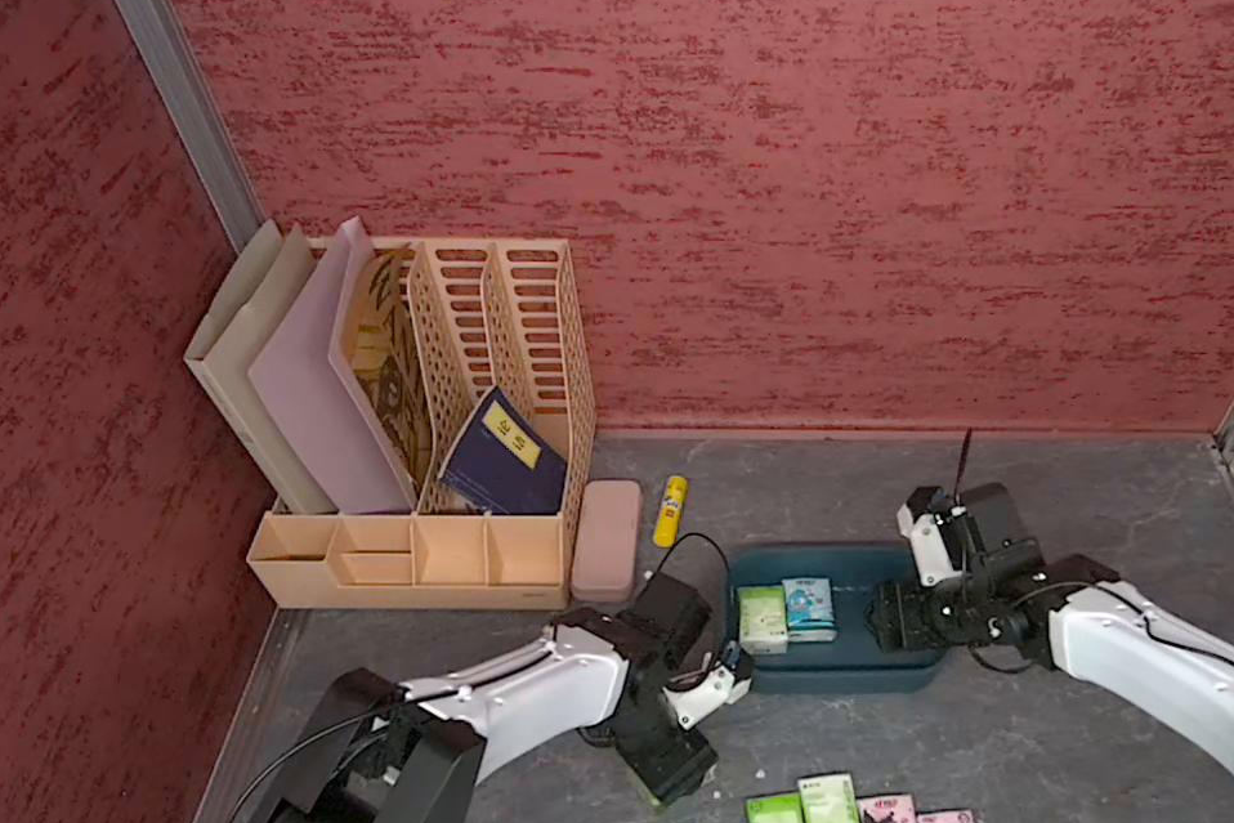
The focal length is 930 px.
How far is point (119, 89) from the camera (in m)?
0.832
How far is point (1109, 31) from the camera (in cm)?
86.8
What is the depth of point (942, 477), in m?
1.205
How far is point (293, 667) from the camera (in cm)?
102.9
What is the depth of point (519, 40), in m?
0.877
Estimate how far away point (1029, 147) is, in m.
0.960
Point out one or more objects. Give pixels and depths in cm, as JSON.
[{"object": "green tissue pack", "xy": [830, 804], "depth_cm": 89.1}, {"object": "beige folder", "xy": [258, 294], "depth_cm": 93.1}, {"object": "gold patterned book", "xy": [388, 357], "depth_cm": 103.7}, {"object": "pink folder", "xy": [344, 455], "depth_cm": 105.2}]
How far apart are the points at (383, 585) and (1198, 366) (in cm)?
103.5
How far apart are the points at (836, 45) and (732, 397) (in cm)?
46.4
